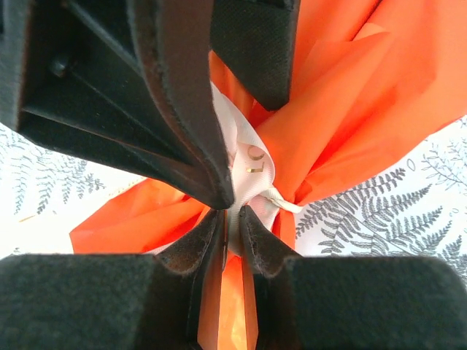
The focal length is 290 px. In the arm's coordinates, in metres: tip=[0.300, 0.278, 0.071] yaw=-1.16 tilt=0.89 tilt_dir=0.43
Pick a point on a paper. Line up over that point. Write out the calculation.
Paper: pixel (343, 109)
Spot straight below the gripper: (231, 210)
Gap right in the picture ≈ 0.053 m
Gap up in the picture ≈ 0.050 m
Picture right, in the arm's axes = (cos(yaw), sin(yaw)) = (cos(-1.16), sin(-1.16)) = (0.399, -0.917)
Picture up, in the arm's axes = (-sin(yaw), cos(yaw)) = (0.917, 0.399)
Move = gap right × picture right + gap up × picture up = 0.053 × (0.399, -0.917) + 0.050 × (0.917, 0.399) = (0.067, -0.029) m
Goal = tip + move = (0.300, 0.278) + (0.067, -0.029) = (0.367, 0.249) m
Length of the move = √(0.067² + (-0.029)²) = 0.073 m
Already lined up (within 0.02 m)? 0.073 ≥ 0.02, so no
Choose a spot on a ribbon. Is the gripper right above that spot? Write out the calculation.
Ribbon: pixel (252, 164)
Spot straight below the gripper: (231, 210)
Gap right in the picture ≈ 0.010 m
Gap up in the picture ≈ 0.024 m
Picture right, in the arm's axes = (cos(yaw), sin(yaw)) = (cos(-1.16), sin(-1.16)) = (0.399, -0.917)
Picture up, in the arm's axes = (-sin(yaw), cos(yaw)) = (0.917, 0.399)
Move = gap right × picture right + gap up × picture up = 0.010 × (0.399, -0.917) + 0.024 × (0.917, 0.399) = (0.026, 0.000) m
Goal = tip + move = (0.300, 0.278) + (0.026, 0.000) = (0.326, 0.278) m
Length of the move = √(0.026² + 0.000²) = 0.026 m
Lined up (within 0.02 m)? 0.026 ≥ 0.02, so no
